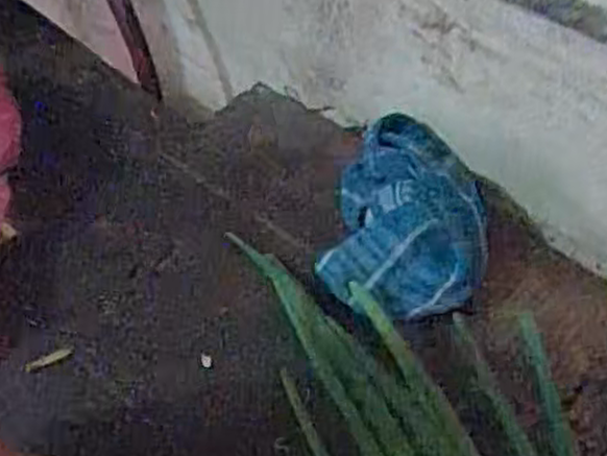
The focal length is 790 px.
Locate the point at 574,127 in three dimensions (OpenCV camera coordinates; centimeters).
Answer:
(17.8, -6.6, 52.0)

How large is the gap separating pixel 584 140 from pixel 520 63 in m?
0.066

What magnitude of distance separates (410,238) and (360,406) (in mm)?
135

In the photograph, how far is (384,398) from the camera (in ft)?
1.437

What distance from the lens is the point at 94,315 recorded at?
1.728 feet

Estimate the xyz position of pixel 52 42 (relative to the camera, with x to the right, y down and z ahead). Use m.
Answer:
(-0.245, -0.181, 0.767)

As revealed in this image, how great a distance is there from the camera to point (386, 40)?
598mm

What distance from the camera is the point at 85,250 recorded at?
1.869 ft

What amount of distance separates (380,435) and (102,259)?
0.250m

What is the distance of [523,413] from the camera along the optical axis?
0.456 metres

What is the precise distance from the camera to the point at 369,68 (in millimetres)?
634

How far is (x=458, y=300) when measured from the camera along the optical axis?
1.701 feet

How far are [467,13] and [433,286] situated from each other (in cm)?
18.1

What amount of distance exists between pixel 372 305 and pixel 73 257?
21.7 cm

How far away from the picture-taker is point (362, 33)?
61.4 cm

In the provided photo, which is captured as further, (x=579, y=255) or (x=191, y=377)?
(x=579, y=255)

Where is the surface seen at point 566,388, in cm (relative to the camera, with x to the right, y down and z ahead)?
(16.1, 9.9, 48.3)

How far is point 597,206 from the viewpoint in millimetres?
540

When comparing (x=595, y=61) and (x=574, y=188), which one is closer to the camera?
(x=595, y=61)

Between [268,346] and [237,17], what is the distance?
0.362m
